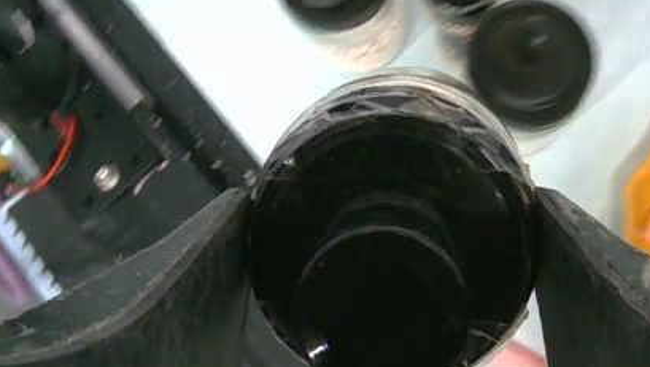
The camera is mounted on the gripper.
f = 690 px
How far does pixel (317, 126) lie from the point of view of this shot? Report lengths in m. 0.130 m.
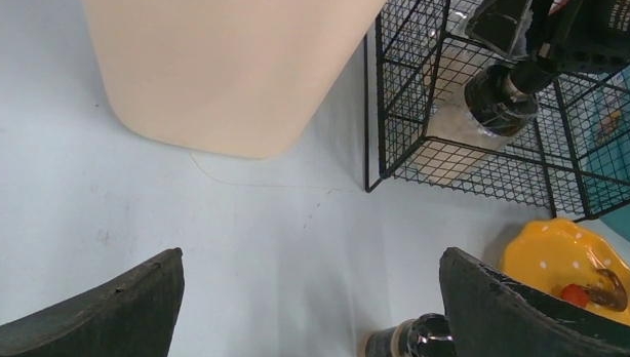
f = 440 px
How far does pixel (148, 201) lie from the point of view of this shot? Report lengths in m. 0.380 m.
